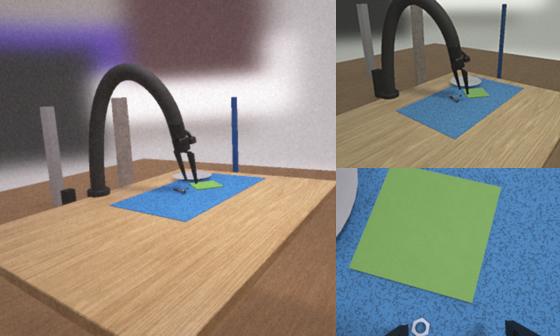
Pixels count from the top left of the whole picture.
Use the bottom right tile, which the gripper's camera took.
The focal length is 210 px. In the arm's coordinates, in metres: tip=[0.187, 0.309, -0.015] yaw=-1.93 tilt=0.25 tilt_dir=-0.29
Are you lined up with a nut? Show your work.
Nut: pixel (415, 330)
Going straight down, the gripper lands at: (457, 325)
Error right in the picture ≈ -0.032 m
Error up in the picture ≈ -0.001 m
Picture right, in the arm's axes = (cos(yaw), sin(yaw)) = (cos(-1.93), sin(-1.93)) = (-0.352, -0.936)
Picture up, in the arm's axes = (-sin(yaw), cos(yaw)) = (0.936, -0.352)
Move = error right · picture right + error up · picture up = -0.032 · (-0.352, -0.936) + (-0.001) · (0.936, -0.352) = (0.010, 0.030) m
Target = tip + move = (0.187, 0.309) + (0.010, 0.030) = (0.197, 0.339) m
Distance to move = √(0.010² + 0.030²) = 0.032 m
Lined up (within 0.02 m)? 0.032 ≥ 0.02, so no
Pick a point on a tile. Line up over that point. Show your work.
Tile: pixel (428, 231)
Going straight down, the gripper lands at: (457, 325)
Error right in the picture ≈ -0.021 m
Error up in the picture ≈ 0.080 m
Picture right, in the arm's axes = (cos(yaw), sin(yaw)) = (cos(-1.93), sin(-1.93)) = (-0.352, -0.936)
Picture up, in the arm's axes = (-sin(yaw), cos(yaw)) = (0.936, -0.352)
Move = error right · picture right + error up · picture up = -0.021 · (-0.352, -0.936) + 0.080 · (0.936, -0.352) = (0.082, -0.009) m
Target = tip + move = (0.187, 0.309) + (0.082, -0.009) = (0.269, 0.300) m
Distance to move = √(0.082² + (-0.009)²) = 0.082 m
Lined up before moving (within 0.02 m)? 0.082 ≥ 0.02, so no
